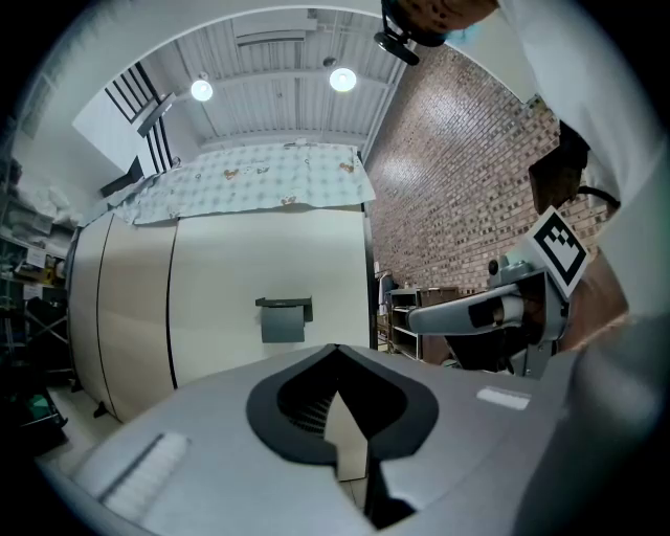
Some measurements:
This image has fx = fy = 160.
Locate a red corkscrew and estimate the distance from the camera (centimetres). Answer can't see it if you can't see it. can't see it
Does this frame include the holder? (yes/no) yes
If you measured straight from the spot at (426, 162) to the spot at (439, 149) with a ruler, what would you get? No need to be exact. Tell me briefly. Around 32 cm, point to point.
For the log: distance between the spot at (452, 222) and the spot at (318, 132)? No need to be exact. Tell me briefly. Straight line: 459 cm.
